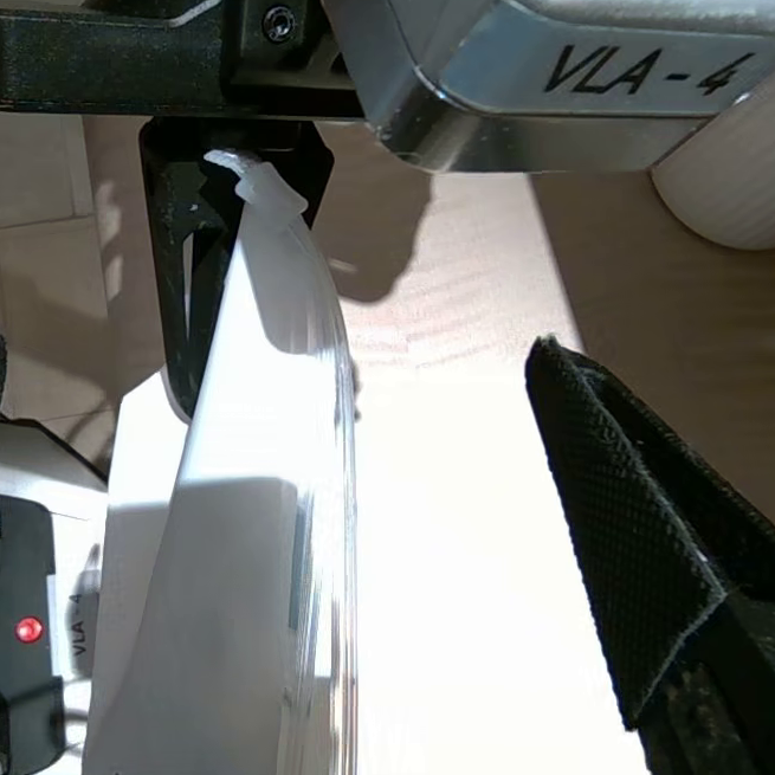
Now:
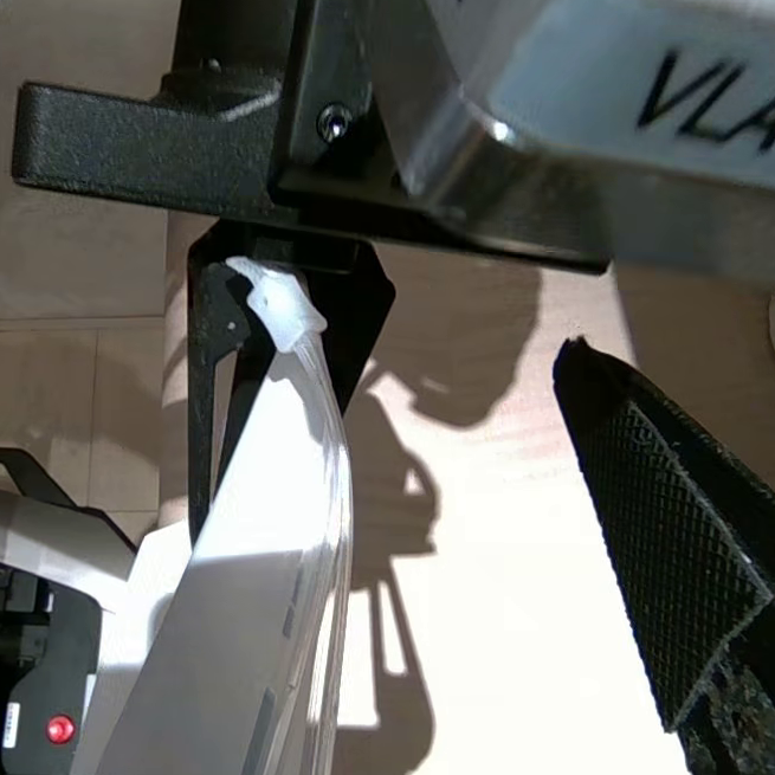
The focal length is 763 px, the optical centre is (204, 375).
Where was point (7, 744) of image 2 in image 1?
out of view
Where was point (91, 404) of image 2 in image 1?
[2, 317]
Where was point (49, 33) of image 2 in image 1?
out of view
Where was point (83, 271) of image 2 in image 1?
out of view
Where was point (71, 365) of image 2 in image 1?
out of view
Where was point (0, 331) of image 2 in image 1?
out of view
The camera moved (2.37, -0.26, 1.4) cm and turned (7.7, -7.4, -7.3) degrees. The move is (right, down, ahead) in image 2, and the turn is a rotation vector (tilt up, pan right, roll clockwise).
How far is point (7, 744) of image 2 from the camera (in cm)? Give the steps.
Match in image 1: out of view, so can't triangulate
Depth by eye ~ 80.0 cm
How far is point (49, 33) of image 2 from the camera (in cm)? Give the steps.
Match in image 1: out of view, so can't triangulate
Depth by eye ~ 178.9 cm
